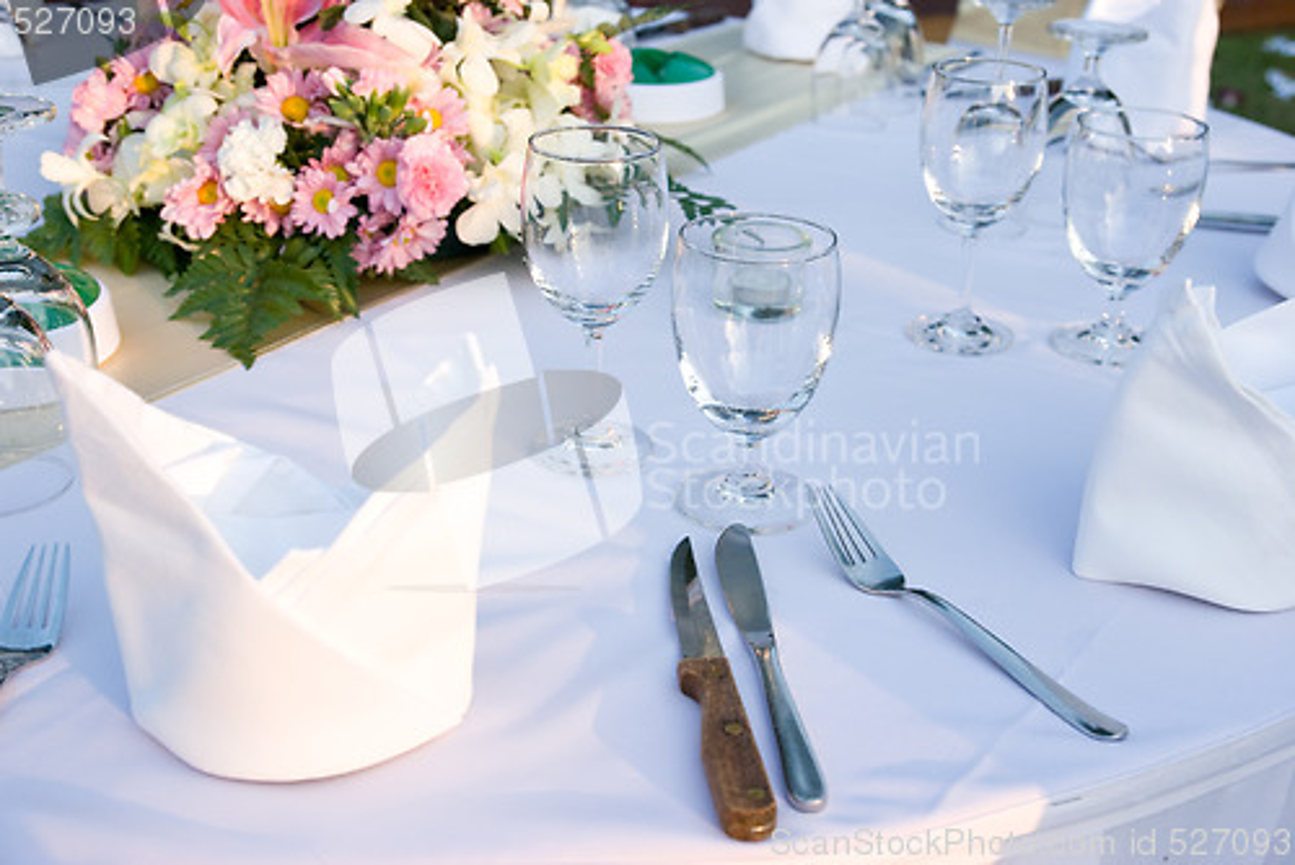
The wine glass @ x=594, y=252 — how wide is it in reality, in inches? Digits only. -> 2.6
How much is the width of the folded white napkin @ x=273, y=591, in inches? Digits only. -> 7.0
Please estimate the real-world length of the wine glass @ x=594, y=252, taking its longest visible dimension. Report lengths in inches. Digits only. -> 6.5
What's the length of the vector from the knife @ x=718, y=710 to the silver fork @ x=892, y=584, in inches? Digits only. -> 4.8
